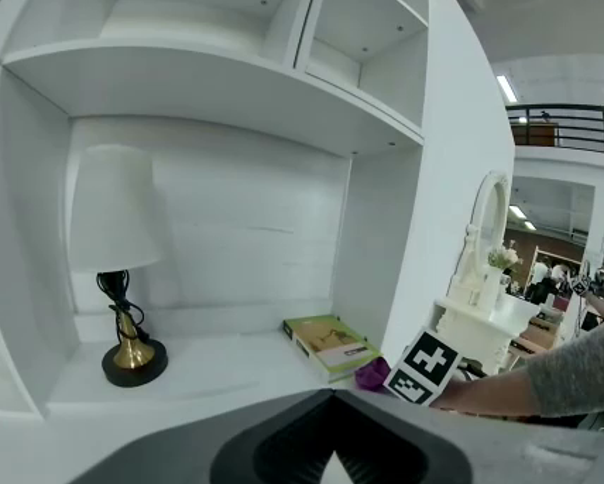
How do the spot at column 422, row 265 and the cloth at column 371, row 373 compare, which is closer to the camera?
the cloth at column 371, row 373
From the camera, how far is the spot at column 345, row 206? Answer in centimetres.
61.2 centimetres
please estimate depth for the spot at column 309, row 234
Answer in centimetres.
59.8 centimetres
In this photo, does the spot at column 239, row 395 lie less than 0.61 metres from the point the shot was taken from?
yes
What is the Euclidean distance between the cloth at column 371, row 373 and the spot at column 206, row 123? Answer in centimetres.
61.6 centimetres
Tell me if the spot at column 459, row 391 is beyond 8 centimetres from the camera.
yes
